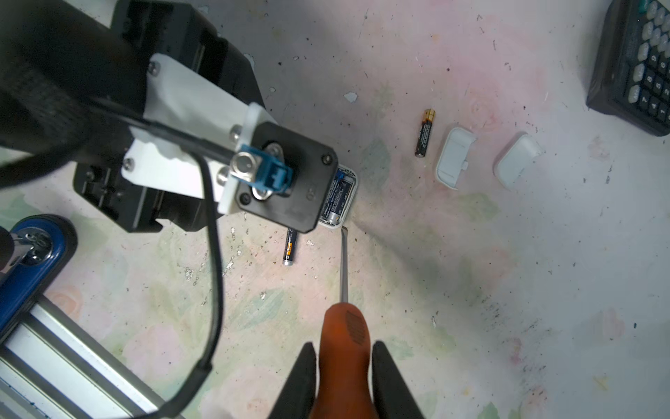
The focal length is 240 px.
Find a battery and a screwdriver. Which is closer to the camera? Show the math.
Battery: pixel (426, 125), depth: about 23.1 cm
Screwdriver: pixel (343, 397), depth: about 6.7 cm
Depths: 6.7 < 23.1
Closer: screwdriver
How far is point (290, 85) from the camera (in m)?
0.22
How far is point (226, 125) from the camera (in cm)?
10.0
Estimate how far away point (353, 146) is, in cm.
23.1
